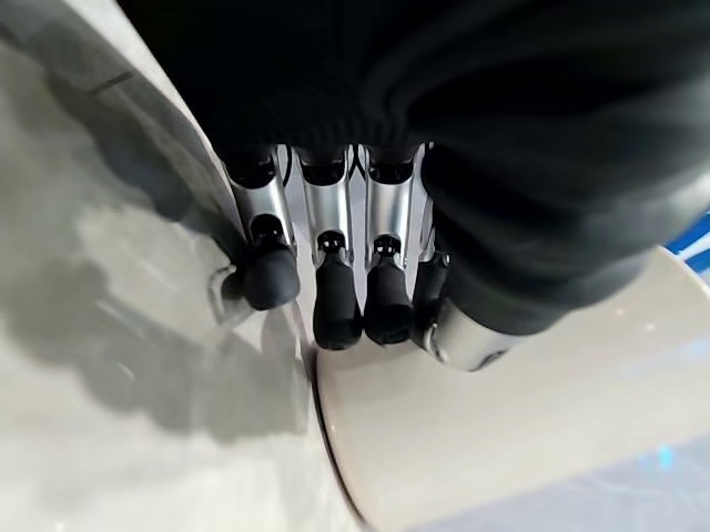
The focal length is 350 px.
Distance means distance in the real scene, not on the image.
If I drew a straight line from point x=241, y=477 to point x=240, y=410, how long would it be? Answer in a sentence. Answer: It comes to 1.7 centimeters.
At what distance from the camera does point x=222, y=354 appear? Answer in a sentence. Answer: It's about 10.0 centimeters away.
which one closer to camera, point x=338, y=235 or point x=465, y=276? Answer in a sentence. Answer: It's point x=465, y=276.
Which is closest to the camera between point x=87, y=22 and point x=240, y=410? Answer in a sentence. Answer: Point x=87, y=22 is closer to the camera.
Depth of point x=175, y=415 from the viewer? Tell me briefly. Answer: Depth: 7.4 centimeters.
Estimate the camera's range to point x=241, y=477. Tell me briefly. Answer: Roughly 9.2 centimeters.
